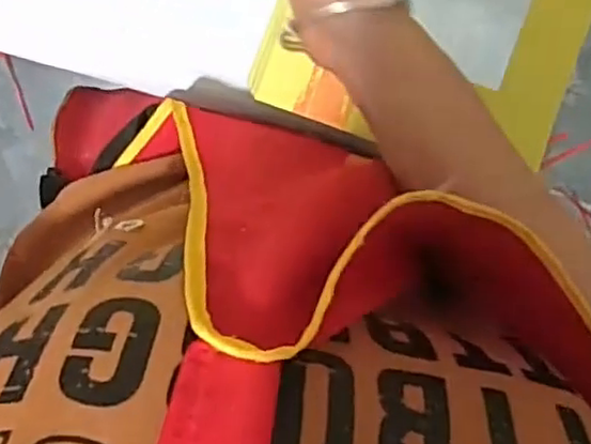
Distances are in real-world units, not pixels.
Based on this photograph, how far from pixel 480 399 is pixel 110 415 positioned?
0.328 ft

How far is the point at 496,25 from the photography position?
0.370 metres

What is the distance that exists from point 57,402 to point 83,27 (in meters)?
0.299

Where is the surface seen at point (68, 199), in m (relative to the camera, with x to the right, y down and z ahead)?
(-0.117, -0.013, 0.356)

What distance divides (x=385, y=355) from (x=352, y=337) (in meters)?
0.011

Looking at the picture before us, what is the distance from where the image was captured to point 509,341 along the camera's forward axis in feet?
0.791

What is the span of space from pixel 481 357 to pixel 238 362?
8.1 cm

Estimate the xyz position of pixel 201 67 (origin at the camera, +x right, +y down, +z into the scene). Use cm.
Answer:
(-5.9, -9.6, 41.9)

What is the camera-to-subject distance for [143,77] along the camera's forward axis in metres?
0.423

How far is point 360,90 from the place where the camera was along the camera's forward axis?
288 millimetres

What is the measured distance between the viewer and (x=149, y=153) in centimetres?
36.2

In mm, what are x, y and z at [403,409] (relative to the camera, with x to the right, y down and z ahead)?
(28, 48, 191)

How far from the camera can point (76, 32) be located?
1.346ft

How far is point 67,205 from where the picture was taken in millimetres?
354

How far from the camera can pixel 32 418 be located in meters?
0.166

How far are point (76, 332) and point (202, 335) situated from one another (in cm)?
3.3

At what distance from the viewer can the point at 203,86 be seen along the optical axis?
0.416 metres
